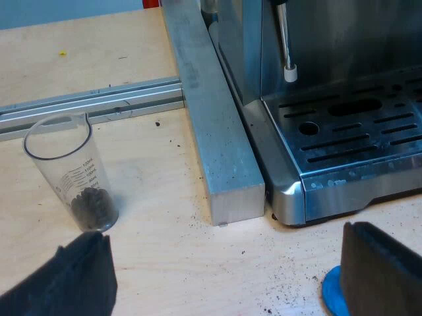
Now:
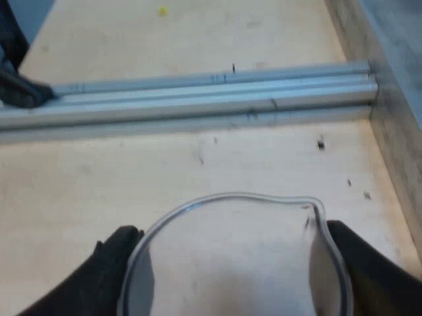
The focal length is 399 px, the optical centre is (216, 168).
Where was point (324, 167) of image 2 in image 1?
[158, 135]
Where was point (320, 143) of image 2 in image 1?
[157, 123]
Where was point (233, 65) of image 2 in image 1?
[109, 84]
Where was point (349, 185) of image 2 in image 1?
[170, 142]
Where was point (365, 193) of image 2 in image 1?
[178, 145]
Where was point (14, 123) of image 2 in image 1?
out of view
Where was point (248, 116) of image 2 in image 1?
[115, 113]
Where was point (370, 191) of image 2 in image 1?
[180, 143]
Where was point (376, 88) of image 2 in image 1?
[180, 90]
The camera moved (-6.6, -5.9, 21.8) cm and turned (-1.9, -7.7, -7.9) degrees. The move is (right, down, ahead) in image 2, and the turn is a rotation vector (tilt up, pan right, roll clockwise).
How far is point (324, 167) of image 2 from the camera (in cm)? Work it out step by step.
Same point in image 1: (158, 135)
Lens distortion: small
With the camera's turn undone = (158, 135) rotated by (1.9, 7.7, 7.9) degrees = (218, 118)
Parallax in x = 218 - 324 = -106 px
Pixels from centre = 218 - 216 = 2 px
Depth = (focal length · move right - pixels from centre · move ahead) / parallax = (399 · (-6.6) - 2 · 21.8) / (-106) = (-2633.4 - 43.6) / (-106) = -2677 / (-106) = 25.3 cm
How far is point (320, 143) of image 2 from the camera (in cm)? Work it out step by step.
Same point in image 1: (157, 123)
Lens distortion: small
With the camera's turn undone = (157, 123) rotated by (1.9, 7.7, 7.9) degrees = (218, 106)
Parallax in x = 218 - 320 = -102 px
Pixels from centre = 218 - 216 = 2 px
Depth = (focal length · move right - pixels from centre · move ahead) / parallax = (399 · (-6.6) - 2 · 21.8) / (-102) = (-2633.4 - 43.6) / (-102) = -2677 / (-102) = 26.2 cm
